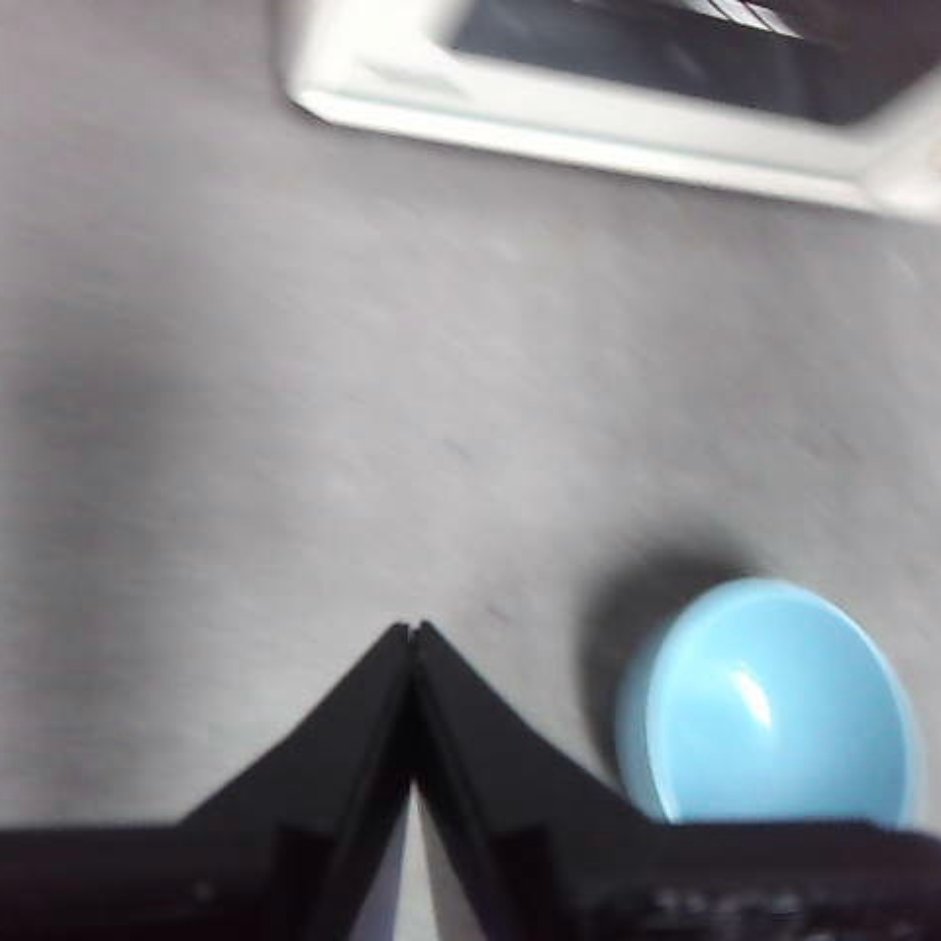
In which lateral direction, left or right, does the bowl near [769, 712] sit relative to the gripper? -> right
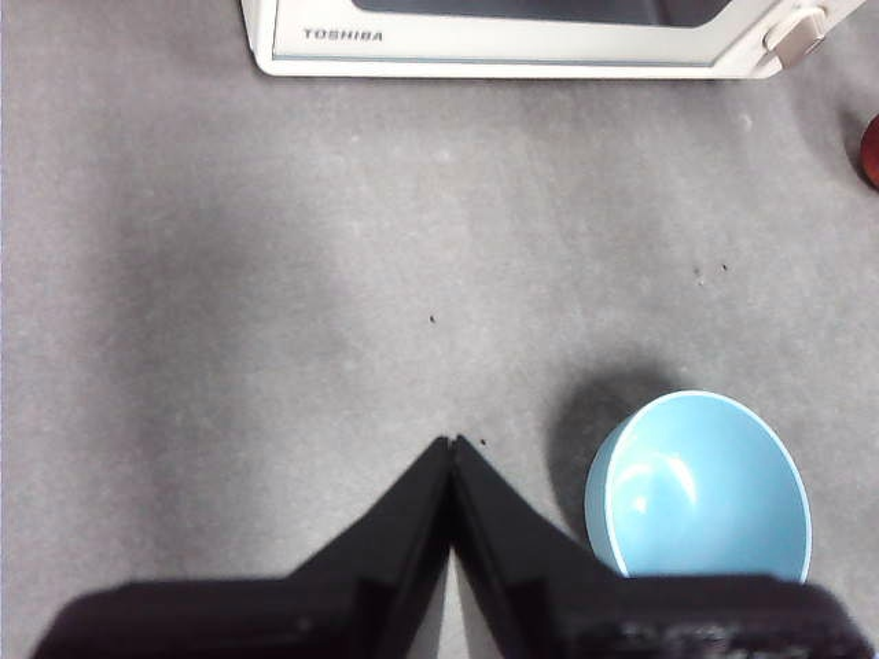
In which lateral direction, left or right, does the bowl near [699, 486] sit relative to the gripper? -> right
